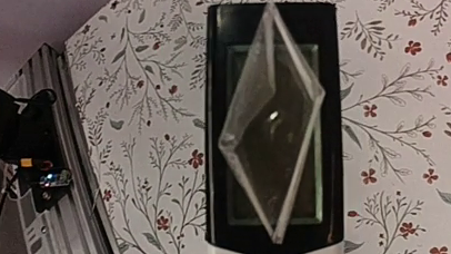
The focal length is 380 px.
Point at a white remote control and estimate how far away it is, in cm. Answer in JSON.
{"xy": [276, 246], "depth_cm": 7.3}
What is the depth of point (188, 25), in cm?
47.3
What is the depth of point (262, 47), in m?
0.078
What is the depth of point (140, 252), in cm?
37.4
